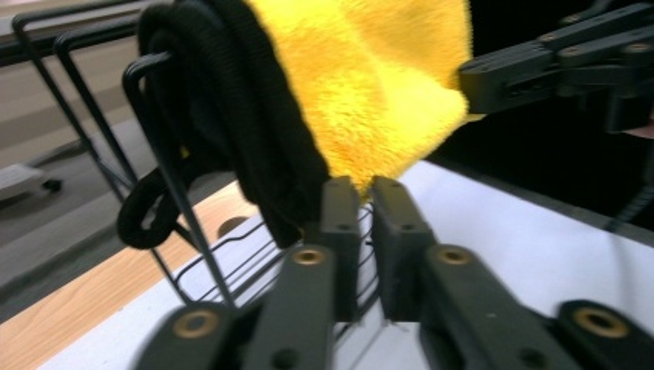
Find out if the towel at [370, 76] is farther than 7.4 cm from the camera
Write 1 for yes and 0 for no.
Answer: 1
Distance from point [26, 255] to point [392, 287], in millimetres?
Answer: 1592 mm.
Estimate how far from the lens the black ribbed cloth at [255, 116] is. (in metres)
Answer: 0.115 m.
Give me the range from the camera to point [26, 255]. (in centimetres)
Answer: 120.4 cm.
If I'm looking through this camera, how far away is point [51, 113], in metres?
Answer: 1.081 m.
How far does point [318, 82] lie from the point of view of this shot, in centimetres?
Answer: 13.5 cm.
